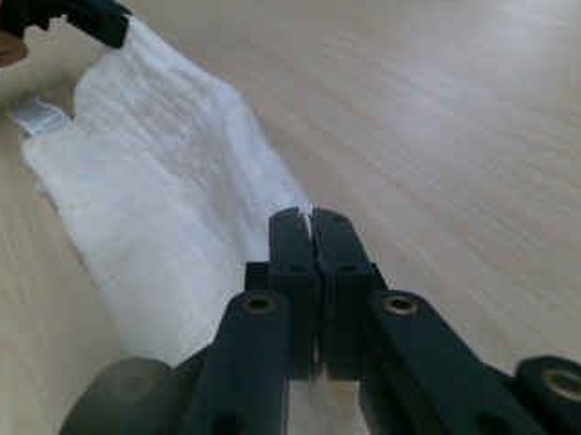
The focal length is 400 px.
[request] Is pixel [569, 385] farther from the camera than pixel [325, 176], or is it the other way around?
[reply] pixel [325, 176]
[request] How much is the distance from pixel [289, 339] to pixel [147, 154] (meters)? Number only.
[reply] 0.211
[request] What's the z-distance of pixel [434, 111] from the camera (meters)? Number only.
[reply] 0.272
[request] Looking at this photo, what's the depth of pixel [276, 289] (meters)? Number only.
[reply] 0.078
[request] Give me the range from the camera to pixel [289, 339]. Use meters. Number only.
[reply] 0.063
